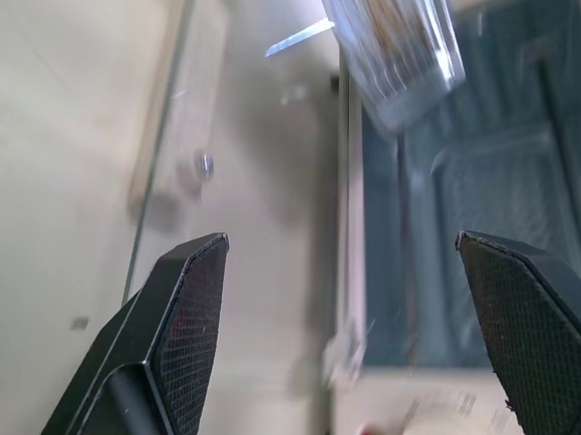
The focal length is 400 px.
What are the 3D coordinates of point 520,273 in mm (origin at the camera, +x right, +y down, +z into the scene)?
(44, 11, 76)

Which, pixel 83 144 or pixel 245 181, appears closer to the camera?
pixel 83 144

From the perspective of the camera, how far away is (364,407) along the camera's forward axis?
0.675 feet

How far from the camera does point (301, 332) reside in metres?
0.27

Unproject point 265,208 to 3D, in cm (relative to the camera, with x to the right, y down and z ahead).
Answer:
(-1.7, -0.6, 26.9)

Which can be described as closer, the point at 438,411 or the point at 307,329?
the point at 438,411

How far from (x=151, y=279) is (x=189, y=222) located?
4.96 inches

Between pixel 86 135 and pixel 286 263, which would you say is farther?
pixel 286 263

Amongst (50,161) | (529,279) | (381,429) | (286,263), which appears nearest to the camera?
(529,279)

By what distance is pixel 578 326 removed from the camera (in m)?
0.06

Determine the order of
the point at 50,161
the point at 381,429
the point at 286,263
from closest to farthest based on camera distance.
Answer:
the point at 50,161, the point at 381,429, the point at 286,263

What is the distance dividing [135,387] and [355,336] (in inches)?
7.36

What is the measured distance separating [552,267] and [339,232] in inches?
7.23

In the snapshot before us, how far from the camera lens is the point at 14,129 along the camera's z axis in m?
0.14

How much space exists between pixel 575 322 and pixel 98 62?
190 mm

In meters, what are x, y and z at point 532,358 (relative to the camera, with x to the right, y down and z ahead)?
(0.044, 0.026, 0.071)

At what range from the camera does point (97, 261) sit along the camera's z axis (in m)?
0.15

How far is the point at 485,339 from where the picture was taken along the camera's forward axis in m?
0.09

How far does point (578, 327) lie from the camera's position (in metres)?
0.06

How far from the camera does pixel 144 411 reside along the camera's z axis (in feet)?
0.20

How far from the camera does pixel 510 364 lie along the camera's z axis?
0.08m

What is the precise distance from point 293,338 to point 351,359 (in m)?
0.05

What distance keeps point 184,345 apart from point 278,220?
21.2cm
